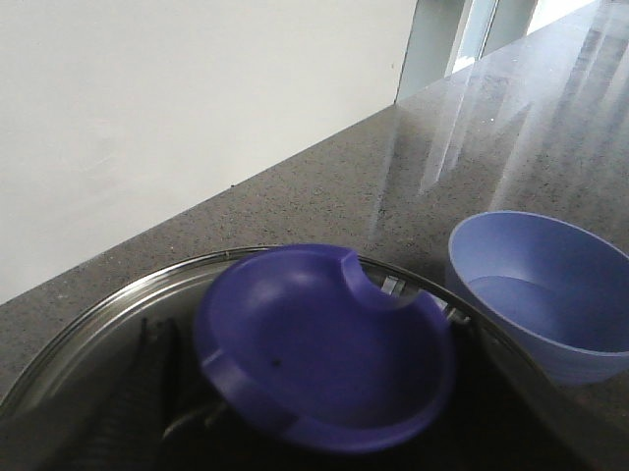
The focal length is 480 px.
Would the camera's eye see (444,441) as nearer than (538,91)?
Yes

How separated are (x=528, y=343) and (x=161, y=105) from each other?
0.316 metres

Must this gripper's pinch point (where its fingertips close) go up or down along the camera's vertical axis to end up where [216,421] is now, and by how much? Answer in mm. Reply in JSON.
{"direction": "down", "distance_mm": 26}

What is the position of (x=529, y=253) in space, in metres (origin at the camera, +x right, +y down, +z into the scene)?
(0.181, 0.032, 0.412)

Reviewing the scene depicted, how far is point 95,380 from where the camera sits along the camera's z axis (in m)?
0.083

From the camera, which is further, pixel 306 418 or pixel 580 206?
pixel 580 206

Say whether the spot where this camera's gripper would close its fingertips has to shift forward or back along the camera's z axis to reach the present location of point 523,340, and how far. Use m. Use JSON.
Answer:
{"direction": "forward", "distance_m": 0.198}

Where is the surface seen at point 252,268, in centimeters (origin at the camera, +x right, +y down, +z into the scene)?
(-1.6, 1.3, 12.4)

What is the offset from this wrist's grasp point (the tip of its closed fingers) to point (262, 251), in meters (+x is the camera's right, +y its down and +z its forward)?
(-0.013, -0.024, 0.012)

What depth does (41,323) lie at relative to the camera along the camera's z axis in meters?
0.337

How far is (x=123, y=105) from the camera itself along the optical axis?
35.5 cm

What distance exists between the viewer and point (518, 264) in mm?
414

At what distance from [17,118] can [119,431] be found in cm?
28.3

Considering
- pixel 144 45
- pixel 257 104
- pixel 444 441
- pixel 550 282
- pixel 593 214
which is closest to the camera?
pixel 444 441

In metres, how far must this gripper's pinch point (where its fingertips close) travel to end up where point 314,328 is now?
0.006

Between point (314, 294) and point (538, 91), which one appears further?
point (538, 91)

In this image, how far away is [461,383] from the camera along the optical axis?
100 millimetres

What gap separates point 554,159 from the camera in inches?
25.52

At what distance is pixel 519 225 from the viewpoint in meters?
0.406

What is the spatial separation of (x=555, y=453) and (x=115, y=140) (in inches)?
14.11

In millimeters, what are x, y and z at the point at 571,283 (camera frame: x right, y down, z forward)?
(214, 56, 408)

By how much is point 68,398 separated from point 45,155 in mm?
292

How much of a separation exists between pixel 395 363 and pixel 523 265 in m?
0.344

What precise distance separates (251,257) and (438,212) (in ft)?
1.350

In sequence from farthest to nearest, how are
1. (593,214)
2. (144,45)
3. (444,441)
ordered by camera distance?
(593,214)
(144,45)
(444,441)

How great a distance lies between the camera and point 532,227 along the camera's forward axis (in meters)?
0.405

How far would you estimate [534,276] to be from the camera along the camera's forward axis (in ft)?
1.358
